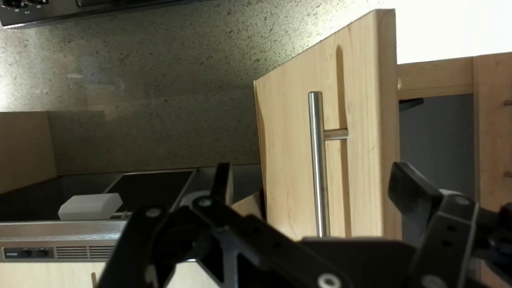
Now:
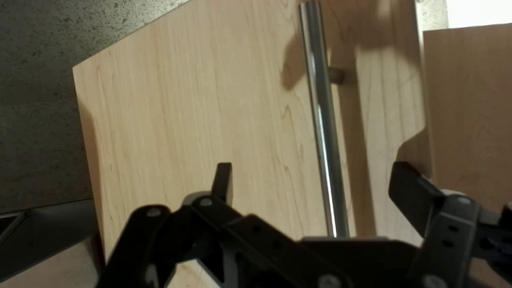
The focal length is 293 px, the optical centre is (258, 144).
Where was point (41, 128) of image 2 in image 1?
[209, 111]
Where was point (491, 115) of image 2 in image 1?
out of view
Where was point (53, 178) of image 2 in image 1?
[214, 147]
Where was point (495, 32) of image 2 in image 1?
out of view
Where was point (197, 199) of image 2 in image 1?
on the gripper
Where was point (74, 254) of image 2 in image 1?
[249, 201]
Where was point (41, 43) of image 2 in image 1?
[213, 49]
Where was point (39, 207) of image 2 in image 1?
[204, 167]
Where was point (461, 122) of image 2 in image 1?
out of view
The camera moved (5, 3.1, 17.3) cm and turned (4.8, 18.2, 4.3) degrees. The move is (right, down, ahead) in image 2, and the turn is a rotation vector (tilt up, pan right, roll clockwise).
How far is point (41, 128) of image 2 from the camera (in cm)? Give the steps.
Match in image 1: (209, 111)
Lens distortion: small
Corrected for the turn = (209, 111) rotated by (-4.8, -18.2, -4.3) degrees = (103, 141)
Parallax in x = 103 - 41 = 62 px
Pixels from centre = 103 - 258 = -155 px
Depth = (focal length * move right - pixels from centre * move ahead) / parallax = (293 * 5 - (-155) * 17.3) / 62 = (1465 - (-2681.5)) / 62 = 4146.5 / 62 = 66.9 cm
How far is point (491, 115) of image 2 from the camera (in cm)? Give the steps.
Match in image 1: out of view, so can't triangulate
Depth by eye ~ 49.7 cm
